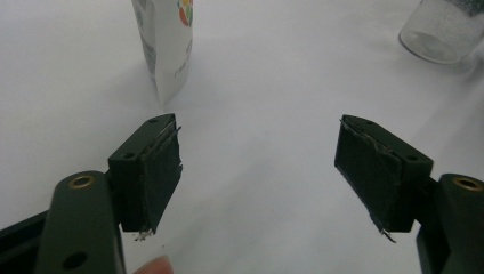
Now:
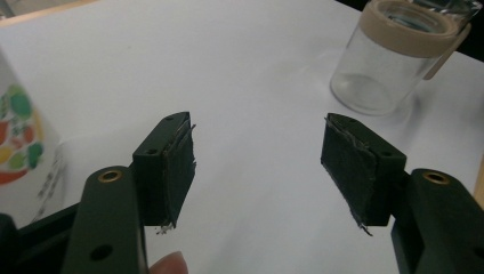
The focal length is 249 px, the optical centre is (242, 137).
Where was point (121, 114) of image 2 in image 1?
[223, 27]
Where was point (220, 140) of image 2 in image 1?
[306, 58]
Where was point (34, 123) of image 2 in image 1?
out of view
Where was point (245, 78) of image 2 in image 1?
[324, 20]
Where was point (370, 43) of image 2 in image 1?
out of view
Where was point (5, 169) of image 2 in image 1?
[184, 11]
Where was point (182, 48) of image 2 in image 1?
out of view
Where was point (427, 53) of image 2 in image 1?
out of view
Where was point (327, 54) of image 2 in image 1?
[395, 15]
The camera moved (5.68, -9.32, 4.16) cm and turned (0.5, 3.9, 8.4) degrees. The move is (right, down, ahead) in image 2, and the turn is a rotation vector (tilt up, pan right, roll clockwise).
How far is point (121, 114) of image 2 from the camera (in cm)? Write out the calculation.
In image 1: (223, 27)
Lens distortion: small
Without the rotation = (223, 27) rotated by (-0.5, -3.9, -8.4) degrees = (190, 34)
Disparity in y = 34 - 114 = -80 px
Pixels from centre = 34 - 137 = -103 px
Depth = (focal length × move down - pixels from centre × move ahead) / disparity = (249 × (-9.32) - (-103) × 4.16) / (-80) = (-2320.68 - (-428.48)) / (-80) = -1892.2 / (-80) = 23.7 cm
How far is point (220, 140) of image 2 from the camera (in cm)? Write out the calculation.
In image 1: (306, 58)
Lens distortion: small
Without the rotation = (306, 58) rotated by (-0.5, -3.9, -8.4) degrees = (276, 54)
Disparity in y = 54 - 140 = -86 px
Pixels from centre = 54 - 137 = -83 px
Depth = (focal length × move down - pixels from centre × move ahead) / disparity = (249 × (-9.32) - (-83) × 4.16) / (-86) = (-2320.68 - (-345.28)) / (-86) = -1975.4 / (-86) = 23.0 cm
